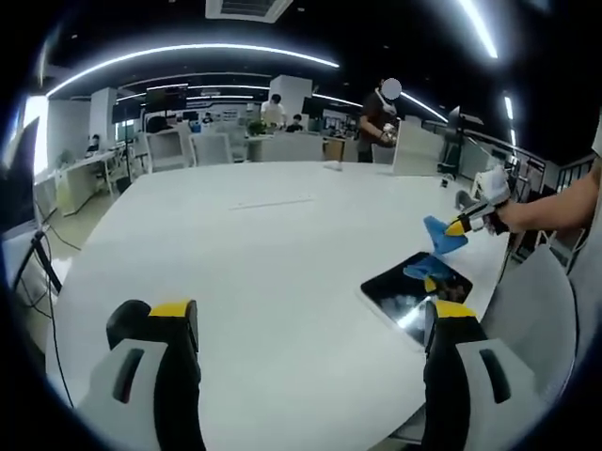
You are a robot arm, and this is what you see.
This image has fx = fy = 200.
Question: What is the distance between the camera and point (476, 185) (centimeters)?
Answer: The camera is 103.7 centimeters from point (476, 185).

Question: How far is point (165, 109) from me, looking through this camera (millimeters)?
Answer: It's roughly 1803 millimeters from the lens.

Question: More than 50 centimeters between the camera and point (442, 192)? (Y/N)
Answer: Y

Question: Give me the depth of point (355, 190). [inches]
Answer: Depth: 35.5 inches.

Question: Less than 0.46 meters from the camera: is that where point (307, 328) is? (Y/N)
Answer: Y

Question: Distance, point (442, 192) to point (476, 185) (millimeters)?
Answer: Around 297 millimeters, point to point.

